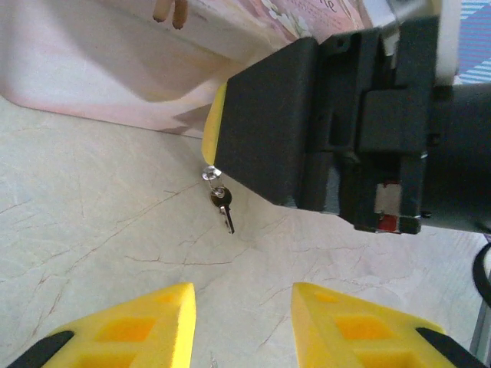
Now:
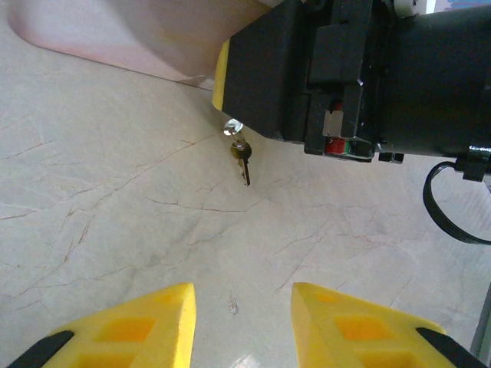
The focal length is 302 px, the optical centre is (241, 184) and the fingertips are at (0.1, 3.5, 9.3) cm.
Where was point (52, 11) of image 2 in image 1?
[39, 77]
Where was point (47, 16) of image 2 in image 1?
[33, 81]
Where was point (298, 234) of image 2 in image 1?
[283, 282]
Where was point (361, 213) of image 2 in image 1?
[349, 254]
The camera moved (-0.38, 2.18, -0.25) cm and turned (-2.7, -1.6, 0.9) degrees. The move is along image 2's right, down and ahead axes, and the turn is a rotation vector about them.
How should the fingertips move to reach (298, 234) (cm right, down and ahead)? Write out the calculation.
Match in image 1: (283, 282)
Lens distortion: small
Corrected for the turn = (283, 282) rotated by (2.7, 1.6, -0.9) degrees = (292, 266)
Parallax in y = 266 − 234 = 32 px
Pixels from centre = 266 − 184 = 82 px
Depth = (focal length × move down − pixels from centre × move ahead) ÷ parallax = (302 × 2.18 − 82 × (-0.25)) ÷ 32 = (658.36 − (-20.5)) ÷ 32 = 678.86 ÷ 32 = 21.2 cm
Right of the camera = (x − centre x) × depth ÷ focal length = (298 − 241) × 21.2 ÷ 302 = 4.0 cm
Down from the camera = (y − centre y) × depth ÷ focal length = (234 − 184) × 21.2 ÷ 302 = 3.5 cm
From the fingertips = (right, down, depth) − fingertips = (4.0, 3.5, 21.2) − (0.1, 3.5, 9.3) = (3.9, 0.0, 11.9) cm
Between the fingers? no
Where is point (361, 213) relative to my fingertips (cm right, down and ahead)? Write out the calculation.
Match in image 1: (349, 254)
Lens distortion: small
Corrected for the turn = (349, 254) rotated by (2.7, 1.6, -0.9) degrees = (358, 238)
Parallax in y = 238 − 213 = 25 px
Pixels from centre = 238 − 184 = 54 px
Depth = (focal length × move down − pixels from centre × move ahead) ÷ parallax = (302 × 2.18 − 54 × (-0.25)) ÷ 25 = (658.36 − (-13.5)) ÷ 25 = 671.86 ÷ 25 = 26.9 cm
Right of the camera = (x − centre x) × depth ÷ focal length = (361 − 241) × 26.9 ÷ 302 = 10.7 cm
Down from the camera = (y − centre y) × depth ÷ focal length = (213 − 184) × 26.9 ÷ 302 = 2.6 cm
From the fingertips = (right, down, depth) − fingertips = (10.7, 2.6, 26.9) − (0.1, 3.5, 9.3) = (10.6, -0.9, 17.6) cm
Between the fingers? no
